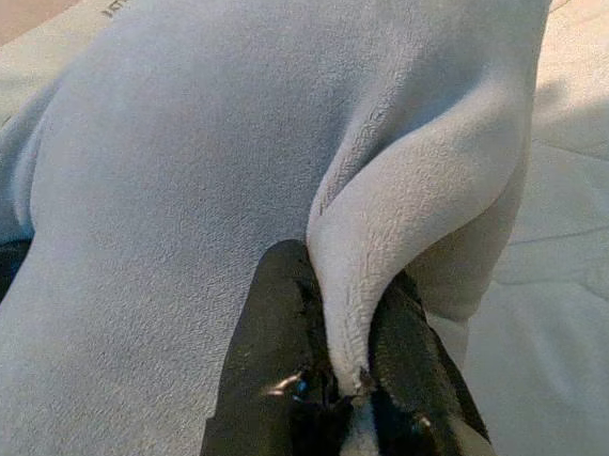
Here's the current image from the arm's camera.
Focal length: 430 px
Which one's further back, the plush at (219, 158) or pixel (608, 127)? Pixel (608, 127), I'd say.
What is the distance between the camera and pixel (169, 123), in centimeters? Pixel (169, 123) sits about 10.9 centimeters away.
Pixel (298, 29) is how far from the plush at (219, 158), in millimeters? Estimated: 39 millimeters.
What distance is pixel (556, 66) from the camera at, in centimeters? Close to 39.0 centimeters.
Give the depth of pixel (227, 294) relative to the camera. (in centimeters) Close to 9.3 centimeters.
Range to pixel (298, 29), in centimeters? Close to 10.8 centimeters.
